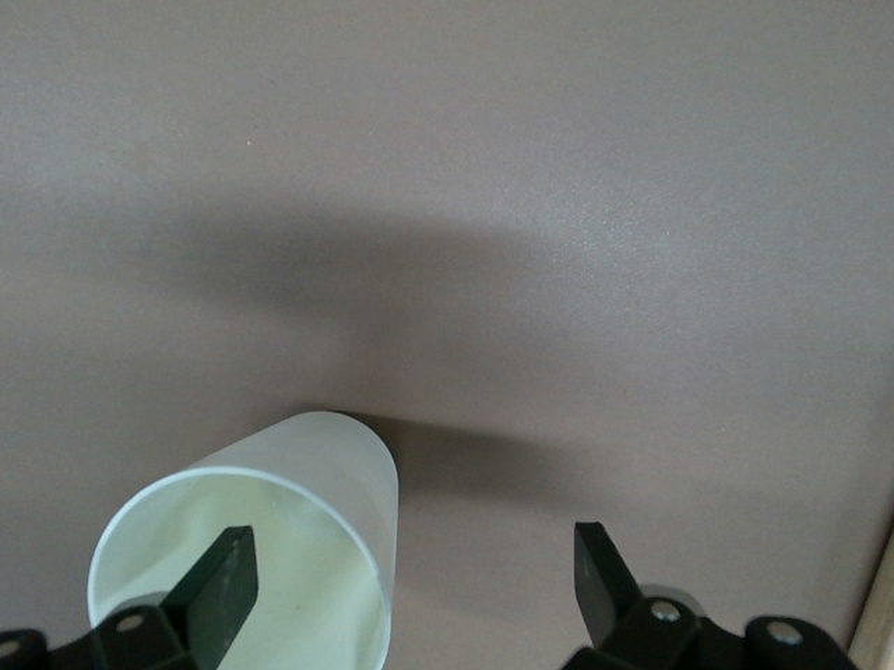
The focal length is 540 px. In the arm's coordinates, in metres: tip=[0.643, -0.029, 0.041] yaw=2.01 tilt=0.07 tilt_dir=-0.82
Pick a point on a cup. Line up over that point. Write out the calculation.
Cup: pixel (312, 480)
Going straight down, the gripper lands at: (414, 533)
Offset right in the picture ≈ -0.021 m
Offset up in the picture ≈ 0.028 m
Picture right, in the arm's axes = (cos(yaw), sin(yaw)) = (cos(2.01), sin(2.01)) = (-0.425, 0.905)
Picture up, in the arm's axes = (-sin(yaw), cos(yaw)) = (-0.905, -0.425)
Move = offset right × picture right + offset up × picture up = -0.021 × (-0.425, 0.905) + 0.028 × (-0.905, -0.425) = (-0.016, -0.031) m
Target = tip + move = (0.643, -0.029) + (-0.016, -0.031) = (0.627, -0.060) m
Length of the move = √((-0.016)² + (-0.031)²) = 0.035 m
Lined up already (within 0.02 m)? 0.035 ≥ 0.02, so no
